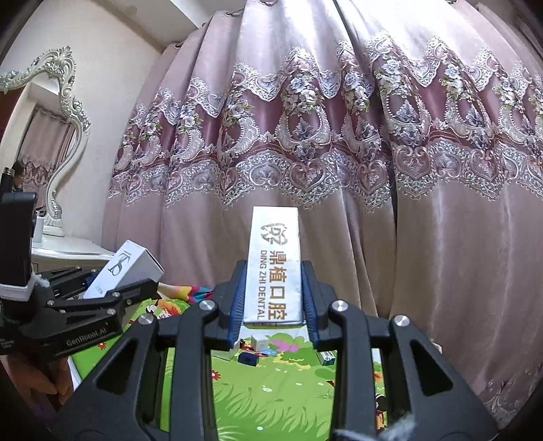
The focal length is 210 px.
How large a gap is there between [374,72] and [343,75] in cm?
11.7

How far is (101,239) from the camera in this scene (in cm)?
86.8

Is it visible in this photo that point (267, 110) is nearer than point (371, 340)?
No

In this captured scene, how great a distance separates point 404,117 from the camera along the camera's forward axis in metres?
0.473

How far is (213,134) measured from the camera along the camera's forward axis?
87.4cm

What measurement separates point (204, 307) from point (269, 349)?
58.7cm

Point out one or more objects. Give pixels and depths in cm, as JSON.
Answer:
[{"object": "dental box", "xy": [274, 267], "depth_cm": 11.2}]

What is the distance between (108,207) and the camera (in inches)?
34.84

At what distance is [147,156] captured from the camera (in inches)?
32.86

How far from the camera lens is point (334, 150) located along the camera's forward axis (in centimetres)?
63.6

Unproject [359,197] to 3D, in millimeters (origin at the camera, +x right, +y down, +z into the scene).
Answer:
(266, -48, 616)

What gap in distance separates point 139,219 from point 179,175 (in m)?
0.288

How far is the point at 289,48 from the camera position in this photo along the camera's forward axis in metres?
0.669

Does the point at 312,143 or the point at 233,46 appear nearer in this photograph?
the point at 312,143

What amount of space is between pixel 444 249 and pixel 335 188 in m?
0.388

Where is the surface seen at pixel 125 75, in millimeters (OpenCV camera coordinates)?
(-966, -891, 862)

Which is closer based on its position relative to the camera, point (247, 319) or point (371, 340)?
point (371, 340)

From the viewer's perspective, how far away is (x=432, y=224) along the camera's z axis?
17.77 inches
